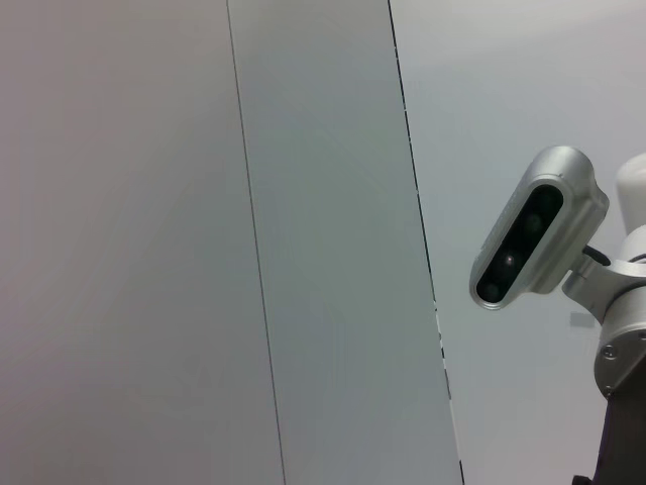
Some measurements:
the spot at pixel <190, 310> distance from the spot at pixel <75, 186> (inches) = 5.2
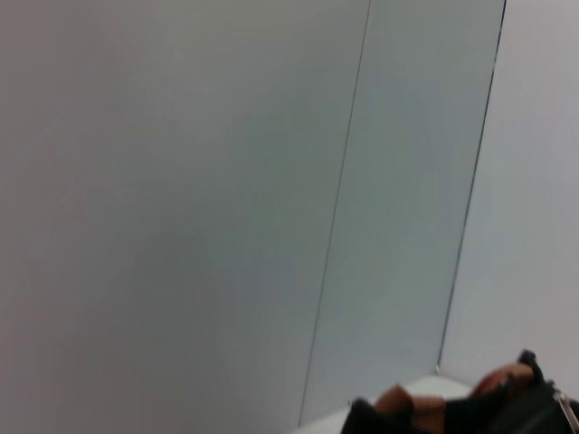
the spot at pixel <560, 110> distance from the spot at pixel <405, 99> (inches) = 11.4
